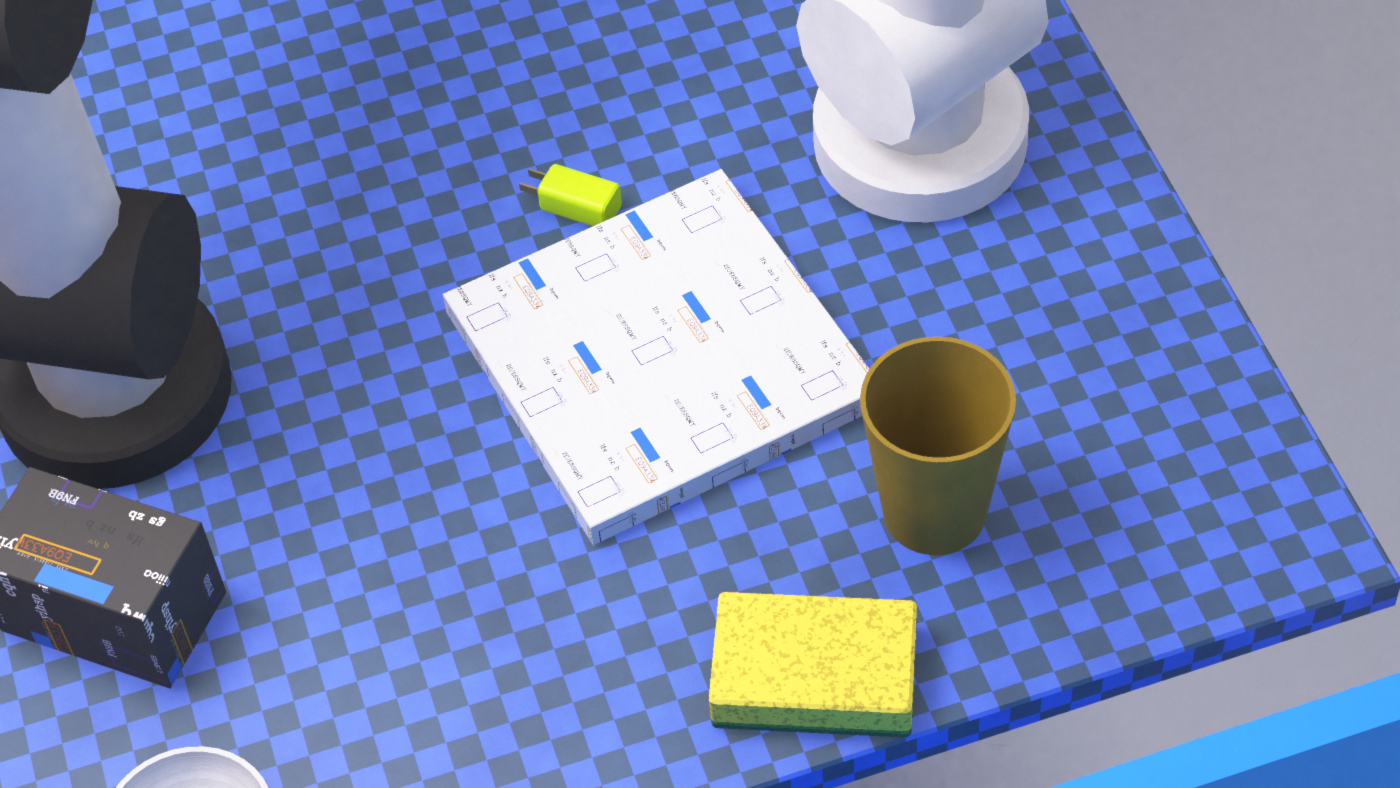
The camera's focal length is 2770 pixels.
Q: How distant is the plug at (575, 195) from the box at (105, 577)?
A: 0.40 metres
Q: Depth of the cup at (936, 420) from the viewer?
A: 1.59 metres
Q: Which object lies further away from the lens, the sponge at (813, 664) or the point at (920, 773)?
A: the point at (920, 773)
